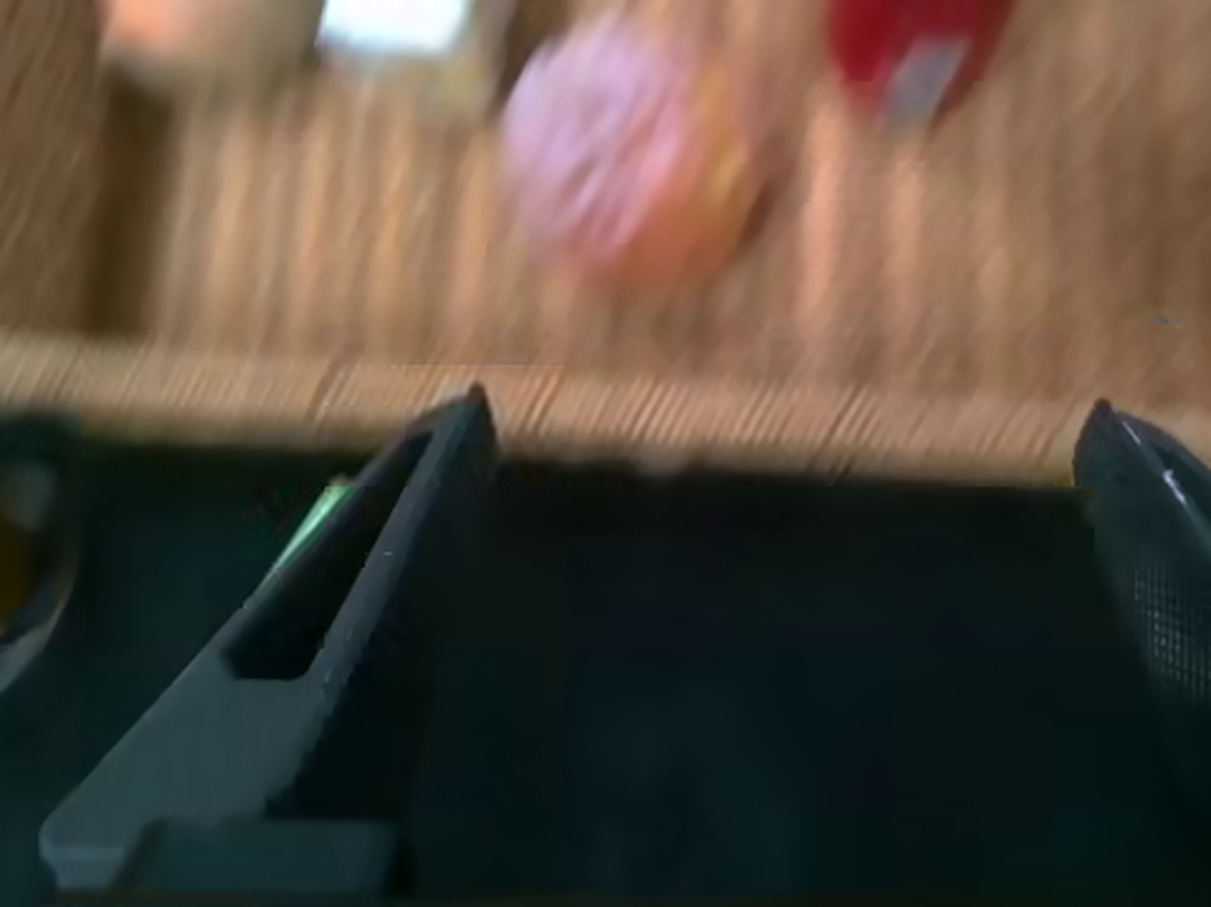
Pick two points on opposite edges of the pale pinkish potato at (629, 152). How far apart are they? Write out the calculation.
True size ≈ 7.3 cm
Endpoints: (505, 152), (758, 152)
Size in pixels = 758 − 505 = 253 px
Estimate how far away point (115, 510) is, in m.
0.274
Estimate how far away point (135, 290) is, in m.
0.282
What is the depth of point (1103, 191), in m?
0.272
